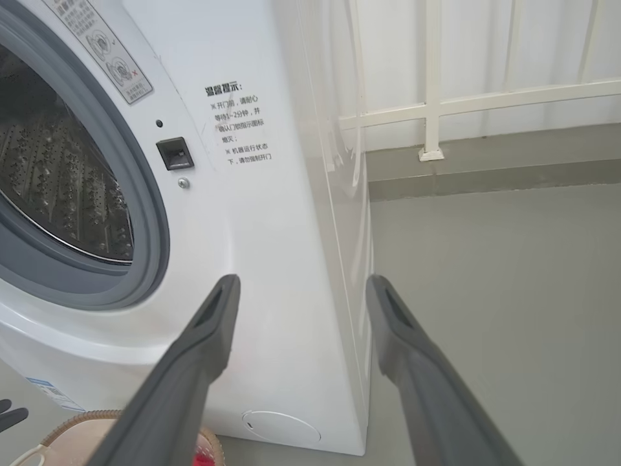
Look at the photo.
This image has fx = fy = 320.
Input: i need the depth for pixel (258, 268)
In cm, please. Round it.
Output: about 23 centimetres
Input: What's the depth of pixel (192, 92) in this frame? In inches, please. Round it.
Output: about 6 inches
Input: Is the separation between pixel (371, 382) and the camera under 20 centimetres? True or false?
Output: false
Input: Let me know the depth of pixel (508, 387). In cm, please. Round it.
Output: about 46 centimetres
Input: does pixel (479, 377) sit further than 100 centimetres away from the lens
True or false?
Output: false
